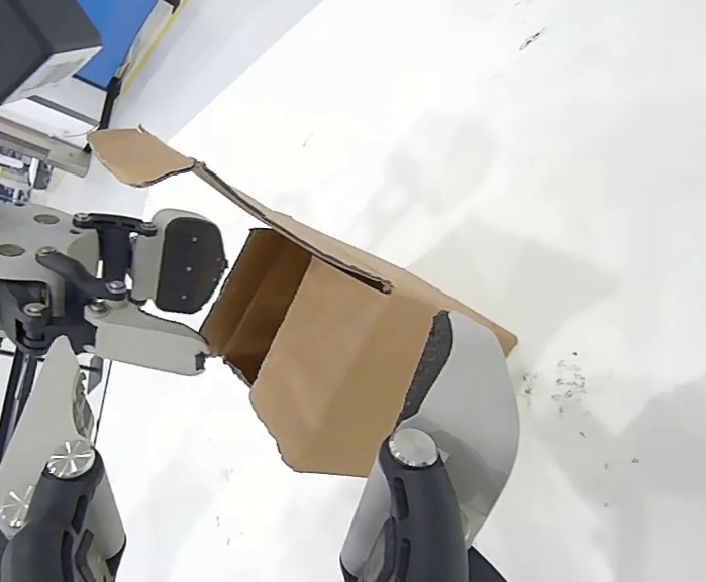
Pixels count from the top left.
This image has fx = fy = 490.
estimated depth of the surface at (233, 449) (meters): 0.358
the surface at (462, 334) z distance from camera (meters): 0.107
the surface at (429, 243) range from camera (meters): 0.271
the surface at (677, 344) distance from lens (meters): 0.177
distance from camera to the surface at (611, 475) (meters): 0.178
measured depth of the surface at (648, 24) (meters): 0.215
